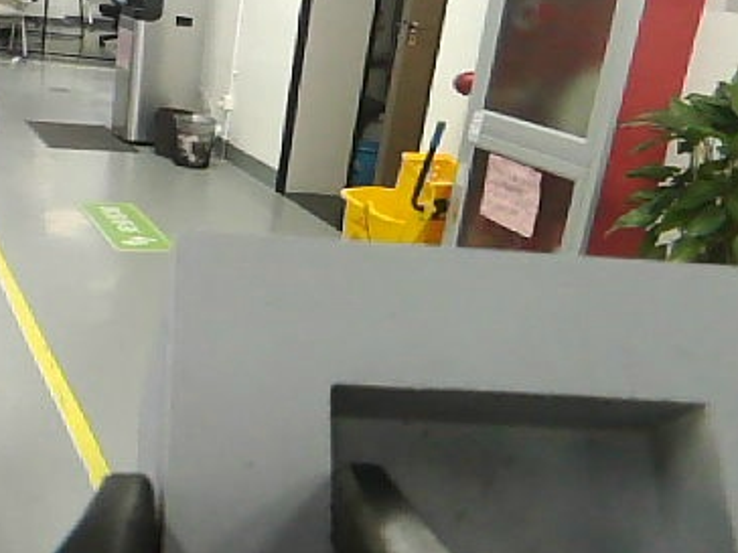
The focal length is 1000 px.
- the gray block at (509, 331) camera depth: 133 mm
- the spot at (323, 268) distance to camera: 130 mm
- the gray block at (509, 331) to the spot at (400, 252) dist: 17 mm
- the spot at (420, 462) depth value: 136 mm
